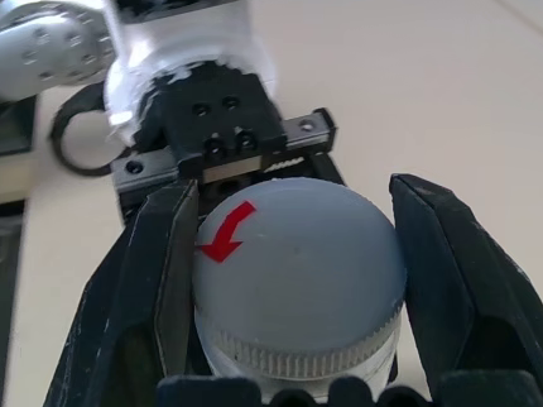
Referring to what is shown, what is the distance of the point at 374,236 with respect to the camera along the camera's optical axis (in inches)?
4.64

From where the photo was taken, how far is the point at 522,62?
1.907 feet

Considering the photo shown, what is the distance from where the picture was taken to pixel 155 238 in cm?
9.6

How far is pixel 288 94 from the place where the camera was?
0.530m

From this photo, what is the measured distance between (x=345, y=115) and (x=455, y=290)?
0.428 m

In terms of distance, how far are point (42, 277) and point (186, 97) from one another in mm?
250

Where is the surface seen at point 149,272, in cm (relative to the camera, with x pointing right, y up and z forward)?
(-2.2, -1.2, 8.8)

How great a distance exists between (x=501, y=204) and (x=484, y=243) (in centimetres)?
35.6

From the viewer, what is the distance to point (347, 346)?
10.3 cm

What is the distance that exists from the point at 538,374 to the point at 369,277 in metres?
0.043

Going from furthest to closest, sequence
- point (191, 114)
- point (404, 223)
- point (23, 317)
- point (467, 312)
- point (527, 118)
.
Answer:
point (527, 118) → point (23, 317) → point (191, 114) → point (404, 223) → point (467, 312)

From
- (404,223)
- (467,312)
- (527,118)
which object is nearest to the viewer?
(467,312)

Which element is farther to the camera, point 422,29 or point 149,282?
point 422,29

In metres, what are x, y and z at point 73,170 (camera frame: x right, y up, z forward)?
(-0.177, 0.030, 0.434)

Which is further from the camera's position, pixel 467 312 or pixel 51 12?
pixel 51 12

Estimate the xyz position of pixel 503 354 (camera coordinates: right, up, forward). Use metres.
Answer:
(0.037, -0.024, 0.082)

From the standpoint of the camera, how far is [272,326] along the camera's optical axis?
0.105 m

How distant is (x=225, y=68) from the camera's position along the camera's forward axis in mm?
185

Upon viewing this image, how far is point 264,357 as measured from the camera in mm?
104

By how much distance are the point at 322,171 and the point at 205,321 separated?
8.6 cm

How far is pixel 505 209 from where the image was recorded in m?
0.413

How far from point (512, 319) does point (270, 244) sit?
54 millimetres

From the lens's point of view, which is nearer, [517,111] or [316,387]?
[316,387]
